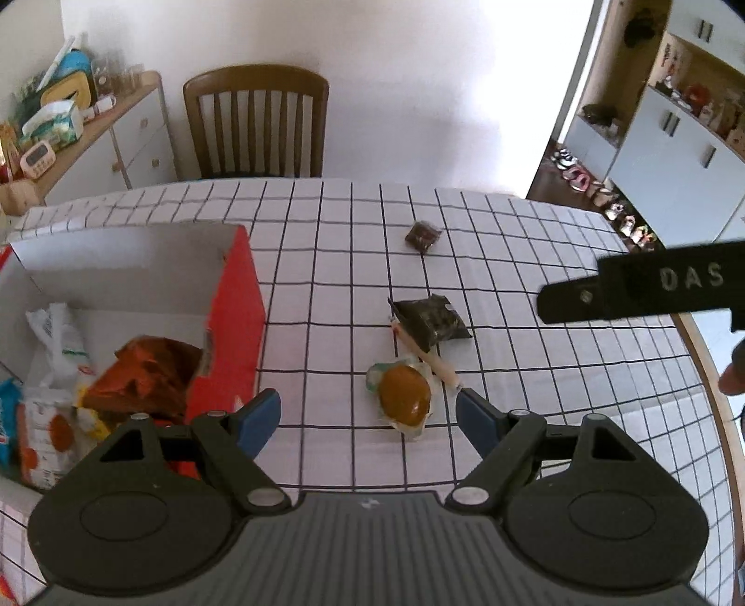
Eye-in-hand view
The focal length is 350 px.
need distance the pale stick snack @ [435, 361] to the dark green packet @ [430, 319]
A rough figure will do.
Around 4 centimetres, point to point.
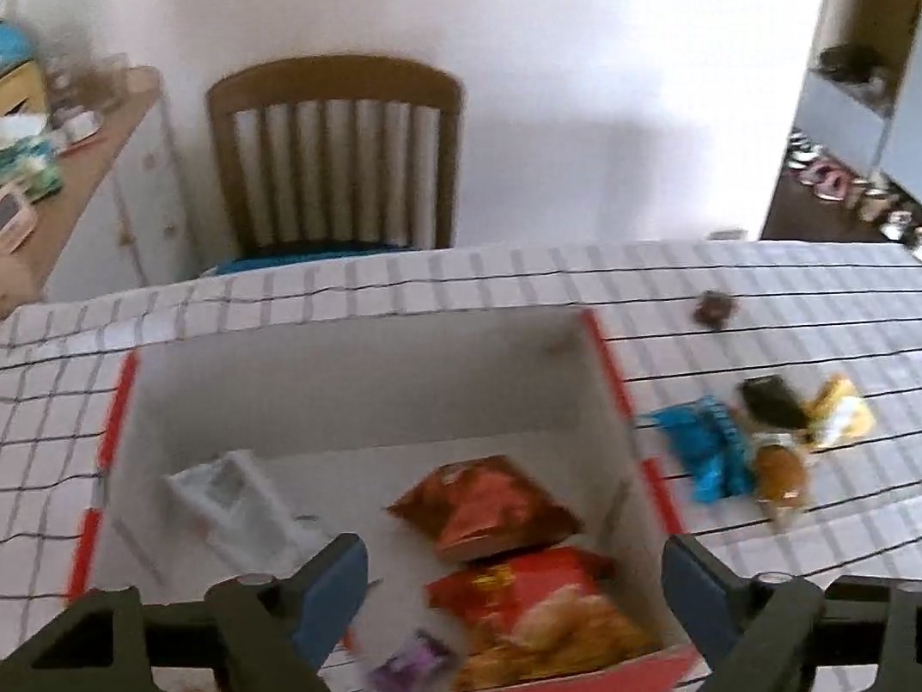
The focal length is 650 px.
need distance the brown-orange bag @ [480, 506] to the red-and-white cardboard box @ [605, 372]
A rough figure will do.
Around 9 centimetres, point to point.
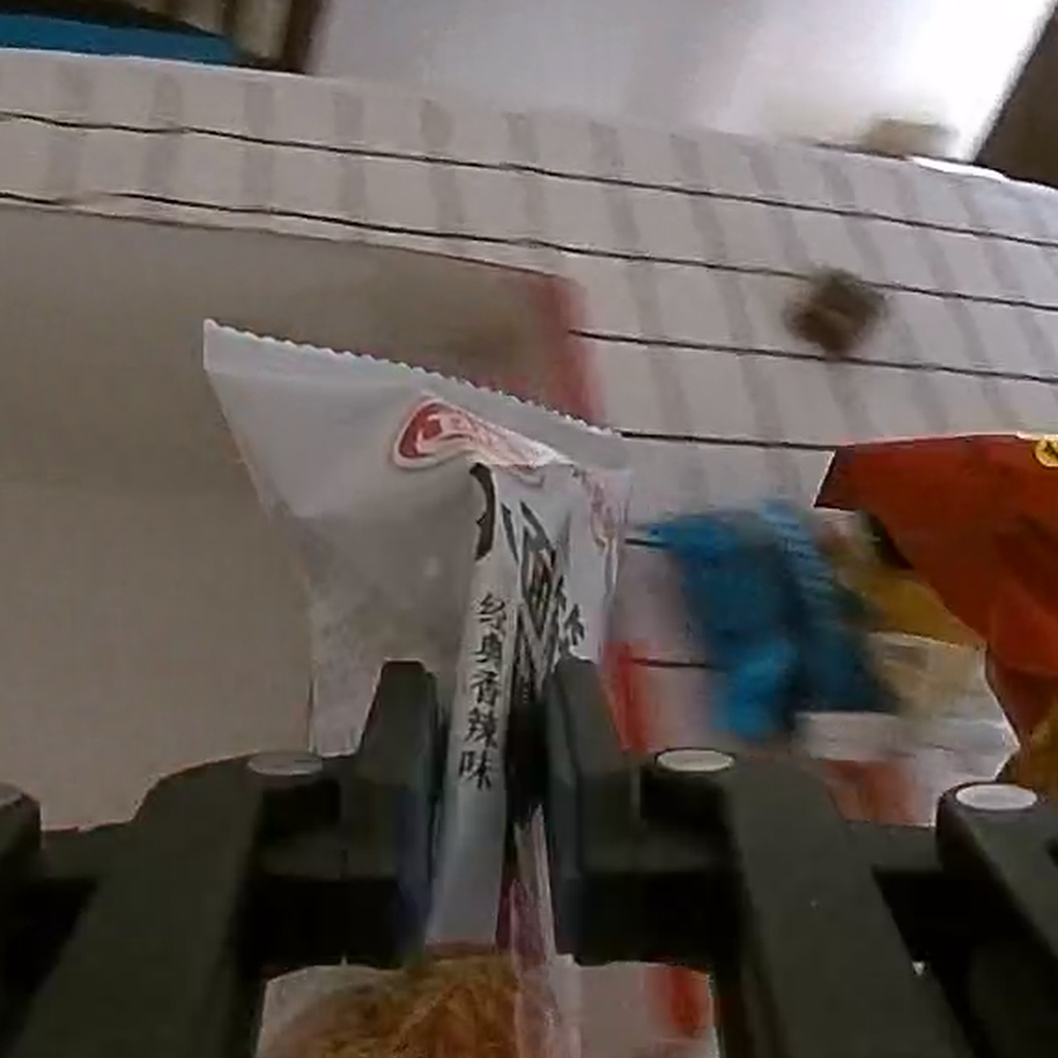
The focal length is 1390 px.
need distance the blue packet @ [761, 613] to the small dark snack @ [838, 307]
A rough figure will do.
Around 16 centimetres, point to point.
